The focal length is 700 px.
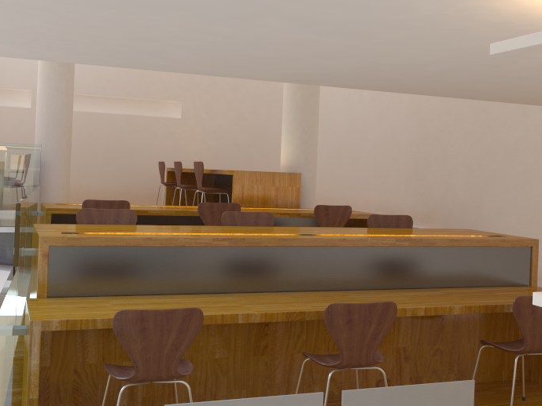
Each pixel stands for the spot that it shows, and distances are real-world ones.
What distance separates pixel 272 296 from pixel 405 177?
5.31 metres

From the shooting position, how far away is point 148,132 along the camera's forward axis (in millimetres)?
10525

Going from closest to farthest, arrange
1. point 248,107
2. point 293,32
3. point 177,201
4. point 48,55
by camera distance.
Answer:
point 293,32 < point 48,55 < point 177,201 < point 248,107

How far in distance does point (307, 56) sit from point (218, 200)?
344 inches

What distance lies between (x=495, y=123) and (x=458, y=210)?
3.63 feet

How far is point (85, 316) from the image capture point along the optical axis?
318 cm

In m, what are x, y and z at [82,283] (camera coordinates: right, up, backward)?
(-0.98, -0.42, -3.65)

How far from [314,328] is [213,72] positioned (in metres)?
2.53

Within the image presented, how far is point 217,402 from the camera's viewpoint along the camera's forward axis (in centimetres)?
190

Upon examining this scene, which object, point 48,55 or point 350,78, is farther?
point 350,78

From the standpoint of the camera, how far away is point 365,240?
4218 mm

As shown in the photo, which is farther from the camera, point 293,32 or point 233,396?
point 233,396

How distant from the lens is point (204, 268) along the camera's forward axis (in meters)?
3.88

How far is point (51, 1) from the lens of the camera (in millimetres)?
1092

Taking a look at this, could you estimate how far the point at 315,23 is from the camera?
3.87ft

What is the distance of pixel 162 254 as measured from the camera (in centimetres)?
379

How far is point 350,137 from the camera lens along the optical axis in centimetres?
1026

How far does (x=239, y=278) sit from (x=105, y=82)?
23.1 feet

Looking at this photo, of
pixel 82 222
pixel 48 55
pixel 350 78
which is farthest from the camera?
pixel 82 222

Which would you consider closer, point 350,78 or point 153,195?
point 350,78

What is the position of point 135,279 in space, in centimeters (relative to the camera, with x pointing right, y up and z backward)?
(-72, -41, -374)

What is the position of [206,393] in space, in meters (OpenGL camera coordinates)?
(-0.35, -1.04, -3.87)

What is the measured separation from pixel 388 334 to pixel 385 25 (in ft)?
10.9
